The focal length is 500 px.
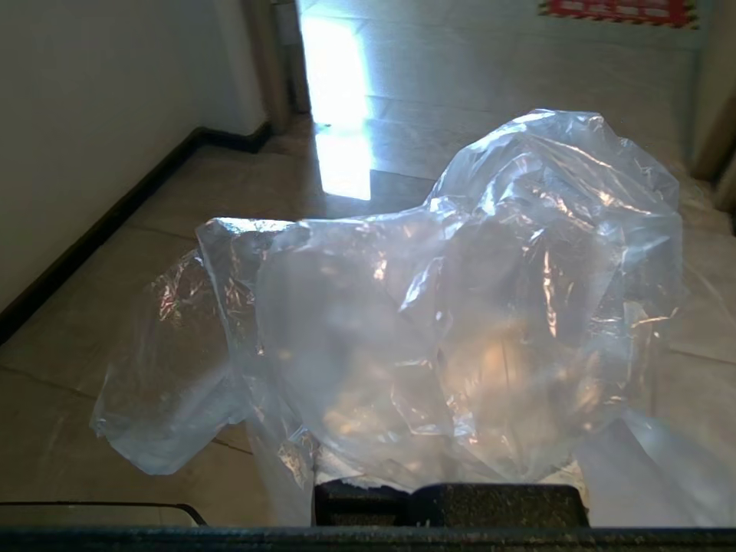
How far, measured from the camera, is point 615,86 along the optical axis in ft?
5.167

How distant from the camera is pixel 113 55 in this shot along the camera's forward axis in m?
1.076

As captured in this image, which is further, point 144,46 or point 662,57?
point 662,57

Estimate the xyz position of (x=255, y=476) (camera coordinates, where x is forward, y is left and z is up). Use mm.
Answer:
(768, 174, -310)

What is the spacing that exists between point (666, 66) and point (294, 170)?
134.1 cm

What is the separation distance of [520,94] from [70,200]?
1281mm

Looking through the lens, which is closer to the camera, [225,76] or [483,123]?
[225,76]

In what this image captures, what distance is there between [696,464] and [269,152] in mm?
1183

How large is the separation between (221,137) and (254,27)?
12.24 inches

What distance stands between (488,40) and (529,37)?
159mm

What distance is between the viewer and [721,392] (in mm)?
824

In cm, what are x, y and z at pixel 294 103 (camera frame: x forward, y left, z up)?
(146.2, 21.7, 50.4)

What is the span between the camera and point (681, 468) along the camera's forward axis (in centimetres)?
74.2

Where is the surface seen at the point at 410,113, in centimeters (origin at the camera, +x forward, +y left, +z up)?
(149.5, -12.8, 49.0)

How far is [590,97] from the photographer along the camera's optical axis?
4.999 ft

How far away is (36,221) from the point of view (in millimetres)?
991

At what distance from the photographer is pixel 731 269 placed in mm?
1010

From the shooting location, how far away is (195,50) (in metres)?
1.229

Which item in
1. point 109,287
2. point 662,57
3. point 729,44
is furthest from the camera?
point 662,57

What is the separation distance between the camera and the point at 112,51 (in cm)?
106.9

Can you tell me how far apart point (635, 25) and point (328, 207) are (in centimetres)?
156.7

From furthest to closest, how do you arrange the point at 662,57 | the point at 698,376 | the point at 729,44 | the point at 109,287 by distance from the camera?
the point at 662,57
the point at 729,44
the point at 109,287
the point at 698,376
